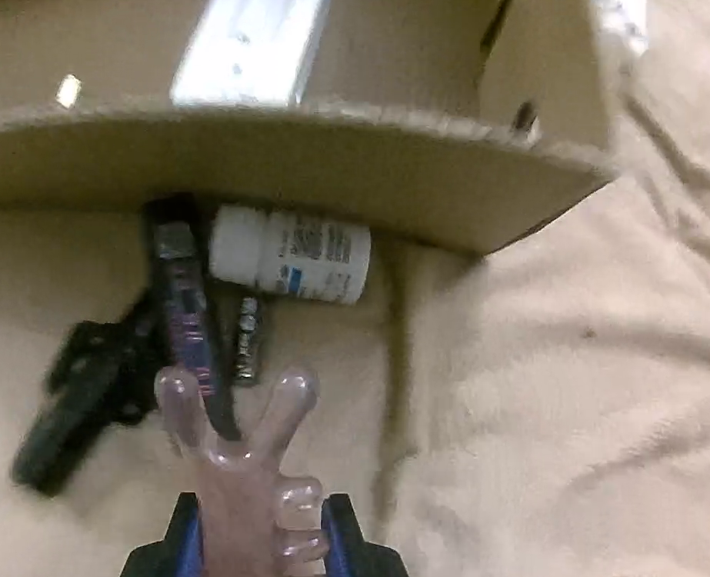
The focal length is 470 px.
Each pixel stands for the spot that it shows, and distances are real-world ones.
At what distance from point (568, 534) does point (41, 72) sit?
1.056 ft

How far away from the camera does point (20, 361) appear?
0.491ft

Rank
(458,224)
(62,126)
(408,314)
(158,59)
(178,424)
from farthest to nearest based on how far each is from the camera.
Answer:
(158,59), (408,314), (458,224), (178,424), (62,126)

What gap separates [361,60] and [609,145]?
127 mm

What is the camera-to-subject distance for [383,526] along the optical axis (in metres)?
0.139

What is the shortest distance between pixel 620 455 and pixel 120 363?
18.4 cm

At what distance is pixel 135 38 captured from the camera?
0.197 metres

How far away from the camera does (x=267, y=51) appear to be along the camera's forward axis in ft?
0.632

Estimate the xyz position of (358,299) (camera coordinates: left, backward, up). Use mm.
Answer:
(-1, -164, -4)

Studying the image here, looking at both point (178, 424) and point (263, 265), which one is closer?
point (178, 424)

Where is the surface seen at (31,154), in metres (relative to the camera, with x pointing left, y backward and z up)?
(0.086, -0.106, 0.043)

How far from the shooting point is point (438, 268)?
170 mm

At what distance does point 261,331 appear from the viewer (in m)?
0.157

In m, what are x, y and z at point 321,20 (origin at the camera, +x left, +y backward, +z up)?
(0.009, -0.194, 0.126)

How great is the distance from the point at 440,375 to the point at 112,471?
11.9 centimetres

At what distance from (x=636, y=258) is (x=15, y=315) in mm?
262

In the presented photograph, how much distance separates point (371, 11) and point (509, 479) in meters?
0.204

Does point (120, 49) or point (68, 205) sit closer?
point (68, 205)

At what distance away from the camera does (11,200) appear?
0.155m

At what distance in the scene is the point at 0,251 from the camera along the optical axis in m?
0.165

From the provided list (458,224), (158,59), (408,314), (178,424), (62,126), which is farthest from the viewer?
(158,59)

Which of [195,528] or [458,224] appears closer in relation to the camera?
[195,528]

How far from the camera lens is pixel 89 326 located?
0.476 ft
